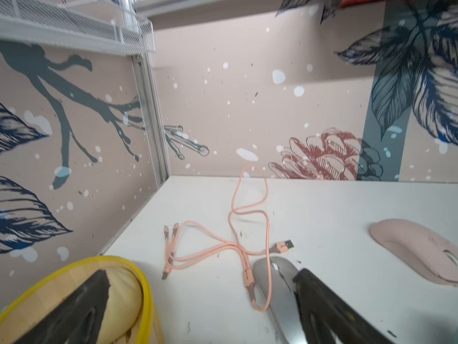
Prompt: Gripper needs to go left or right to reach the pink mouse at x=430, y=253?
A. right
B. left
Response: A.

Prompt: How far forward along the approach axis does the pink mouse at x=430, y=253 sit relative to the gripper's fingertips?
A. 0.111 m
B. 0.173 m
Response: A.

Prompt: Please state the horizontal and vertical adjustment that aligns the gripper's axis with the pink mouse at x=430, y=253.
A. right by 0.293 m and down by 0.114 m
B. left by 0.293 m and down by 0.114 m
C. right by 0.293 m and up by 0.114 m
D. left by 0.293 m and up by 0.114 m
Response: A.

